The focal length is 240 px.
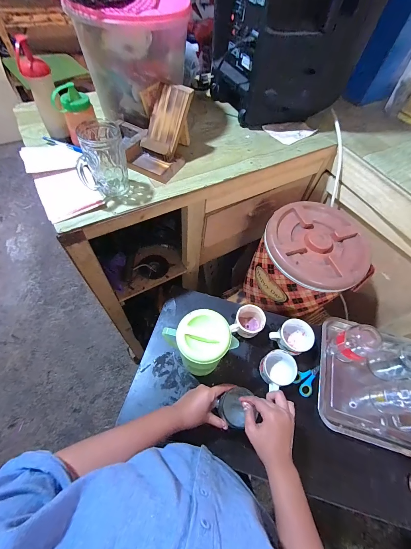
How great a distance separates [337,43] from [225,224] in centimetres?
49.6

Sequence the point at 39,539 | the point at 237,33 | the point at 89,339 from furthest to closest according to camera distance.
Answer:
the point at 89,339 > the point at 237,33 > the point at 39,539

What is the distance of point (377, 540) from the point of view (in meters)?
1.022

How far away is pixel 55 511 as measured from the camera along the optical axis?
0.211m

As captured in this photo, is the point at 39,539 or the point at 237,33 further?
the point at 237,33

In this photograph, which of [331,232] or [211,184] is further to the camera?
[331,232]

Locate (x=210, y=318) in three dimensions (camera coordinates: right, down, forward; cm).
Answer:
(1.1, 9.1, 50.7)

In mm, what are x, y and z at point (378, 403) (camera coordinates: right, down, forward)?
(446, 334, 628)

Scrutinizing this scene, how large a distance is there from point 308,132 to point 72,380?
151.3 centimetres

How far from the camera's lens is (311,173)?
769 millimetres

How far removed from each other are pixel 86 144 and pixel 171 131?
0.678 ft

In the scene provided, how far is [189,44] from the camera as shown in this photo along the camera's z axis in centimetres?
71.9

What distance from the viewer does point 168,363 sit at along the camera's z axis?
0.652m

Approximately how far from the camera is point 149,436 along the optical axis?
42.6 cm

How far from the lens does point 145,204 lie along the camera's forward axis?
52.9cm

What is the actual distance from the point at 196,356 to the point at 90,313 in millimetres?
1201

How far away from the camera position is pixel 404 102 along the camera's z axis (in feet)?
2.545

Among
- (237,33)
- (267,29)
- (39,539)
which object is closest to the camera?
(39,539)

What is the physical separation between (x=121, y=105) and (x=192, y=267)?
19.13 inches

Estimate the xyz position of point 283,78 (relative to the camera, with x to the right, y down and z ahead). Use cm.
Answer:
(20.0, -50.4, 62.6)

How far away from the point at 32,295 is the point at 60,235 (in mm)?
1298

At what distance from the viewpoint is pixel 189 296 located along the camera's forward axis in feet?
2.442

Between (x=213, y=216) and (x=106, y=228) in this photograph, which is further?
(x=213, y=216)
